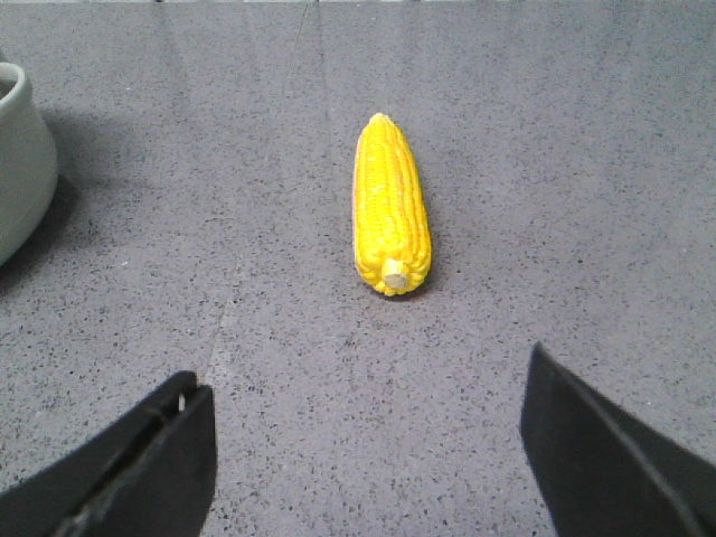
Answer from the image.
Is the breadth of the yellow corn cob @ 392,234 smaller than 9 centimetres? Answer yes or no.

Yes.

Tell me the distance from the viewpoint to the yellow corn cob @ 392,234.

339 millimetres.

